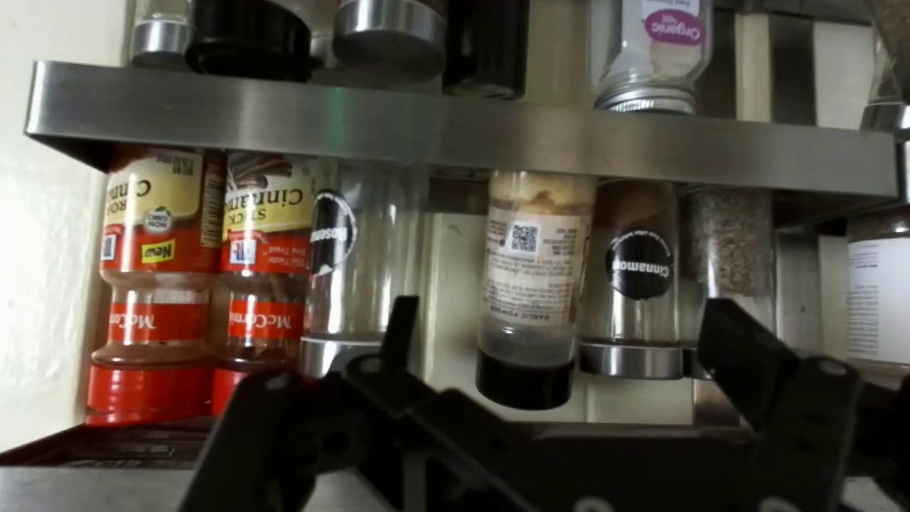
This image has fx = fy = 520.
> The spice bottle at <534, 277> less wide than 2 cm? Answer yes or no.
no
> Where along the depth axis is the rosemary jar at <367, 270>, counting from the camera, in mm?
The rosemary jar at <367, 270> sits about 186 mm away.
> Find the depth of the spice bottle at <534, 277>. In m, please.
The camera is 0.183 m from the spice bottle at <534, 277>.
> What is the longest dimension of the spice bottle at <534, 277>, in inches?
3.3 in.
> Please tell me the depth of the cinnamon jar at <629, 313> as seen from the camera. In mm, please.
225 mm, roughly.
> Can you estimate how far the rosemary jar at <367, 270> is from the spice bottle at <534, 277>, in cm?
The distance is about 5.9 cm.
